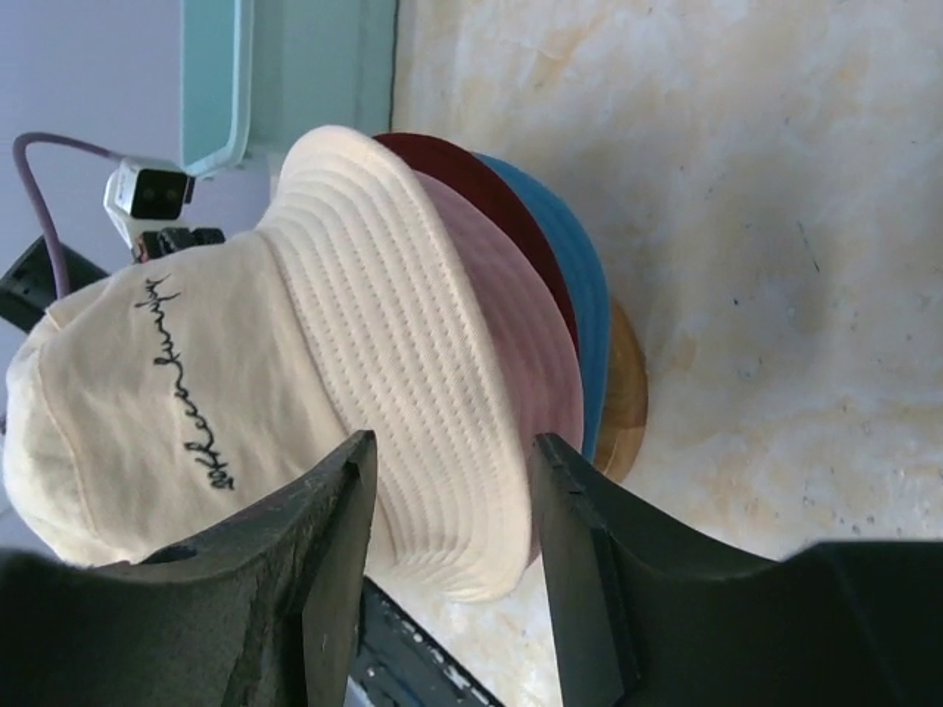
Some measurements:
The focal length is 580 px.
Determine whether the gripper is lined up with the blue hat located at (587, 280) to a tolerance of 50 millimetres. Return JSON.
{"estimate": false}
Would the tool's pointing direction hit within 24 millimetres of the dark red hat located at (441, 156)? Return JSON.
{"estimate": true}
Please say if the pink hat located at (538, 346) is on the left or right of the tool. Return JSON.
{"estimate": "right"}
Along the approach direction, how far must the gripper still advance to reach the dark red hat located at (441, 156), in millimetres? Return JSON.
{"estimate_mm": 149}
